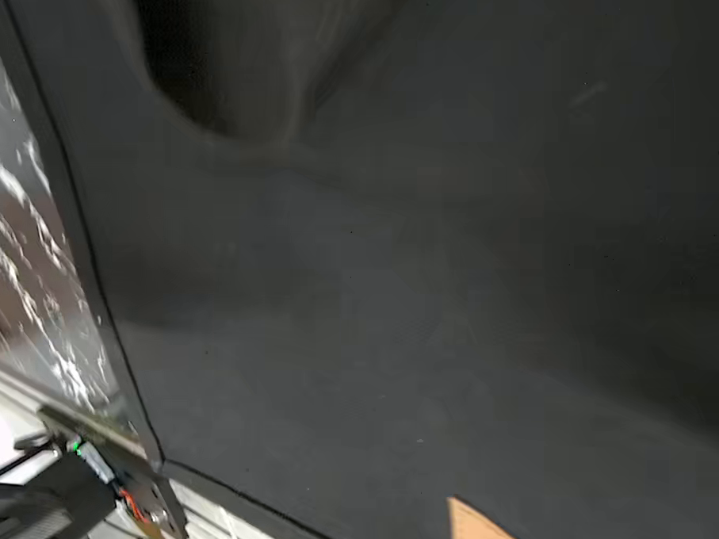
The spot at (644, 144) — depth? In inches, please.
Estimated at 4.1 in.
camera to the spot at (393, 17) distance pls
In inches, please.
It's 4.8 in away.
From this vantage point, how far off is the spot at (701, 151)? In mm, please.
It's about 99 mm away.
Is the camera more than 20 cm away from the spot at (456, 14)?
No.
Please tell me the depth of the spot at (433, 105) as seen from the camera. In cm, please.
About 12.5 cm.
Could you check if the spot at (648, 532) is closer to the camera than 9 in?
Yes.
